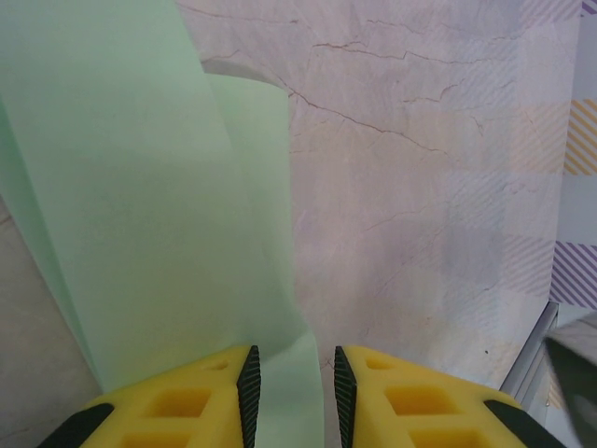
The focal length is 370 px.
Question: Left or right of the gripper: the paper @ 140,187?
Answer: Easy: left.

